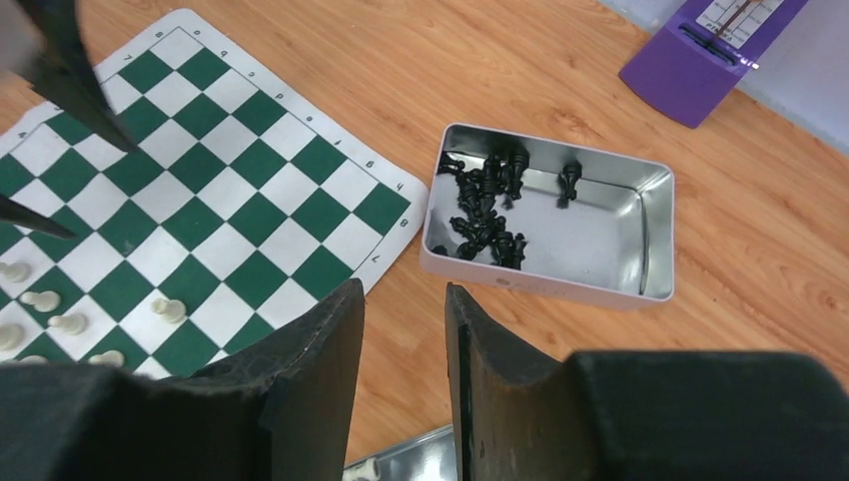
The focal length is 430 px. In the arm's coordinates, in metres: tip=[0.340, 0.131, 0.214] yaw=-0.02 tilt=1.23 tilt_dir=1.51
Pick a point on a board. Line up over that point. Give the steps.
Board: pixel (254, 209)
Going straight down, the gripper lands at: (392, 348)
Gap right in the image ≈ -0.118 m
Gap up in the image ≈ 0.113 m
Image right, in the arm's axes = (cos(yaw), sin(yaw)) = (cos(-0.02), sin(-0.02)) = (1.000, -0.020)
Image up, in the arm's axes = (-sin(yaw), cos(yaw)) = (0.020, 1.000)
Move = gap right · image right + gap up · image up = -0.118 · (1.000, -0.020) + 0.113 · (0.020, 1.000) = (-0.116, 0.115) m
Target = tip + move = (0.340, 0.131) + (-0.116, 0.115) = (0.224, 0.246) m
Length of the move = √((-0.116)² + 0.115²) = 0.163 m
Lined up already (within 0.02 m)? 0.163 ≥ 0.02, so no
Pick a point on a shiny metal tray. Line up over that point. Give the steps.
Shiny metal tray: pixel (419, 460)
Going straight down, the gripper lands at: (392, 348)
Gap right in the image ≈ 0.022 m
Gap up in the image ≈ -0.080 m
Image right, in the arm's axes = (cos(yaw), sin(yaw)) = (cos(-0.02), sin(-0.02)) = (1.000, -0.020)
Image up, in the arm's axes = (-sin(yaw), cos(yaw)) = (0.020, 1.000)
Move = gap right · image right + gap up · image up = 0.022 · (1.000, -0.020) + (-0.080) · (0.020, 1.000) = (0.020, -0.080) m
Target = tip + move = (0.340, 0.131) + (0.020, -0.080) = (0.360, 0.051) m
Length of the move = √(0.020² + (-0.080)²) = 0.082 m
Lined up already (within 0.02 m)? 0.082 ≥ 0.02, so no
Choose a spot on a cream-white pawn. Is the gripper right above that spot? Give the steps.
Cream-white pawn: pixel (72, 323)
Going straight down, the gripper lands at: (392, 348)
Gap right in the image ≈ -0.241 m
Gap up in the image ≈ 0.016 m
Image right, in the arm's axes = (cos(yaw), sin(yaw)) = (cos(-0.02), sin(-0.02)) = (1.000, -0.020)
Image up, in the arm's axes = (-sin(yaw), cos(yaw)) = (0.020, 1.000)
Move = gap right · image right + gap up · image up = -0.241 · (1.000, -0.020) + 0.016 · (0.020, 1.000) = (-0.241, 0.021) m
Target = tip + move = (0.340, 0.131) + (-0.241, 0.021) = (0.099, 0.152) m
Length of the move = √((-0.241)² + 0.021²) = 0.242 m
Lined up (within 0.02 m)? 0.242 ≥ 0.02, so no
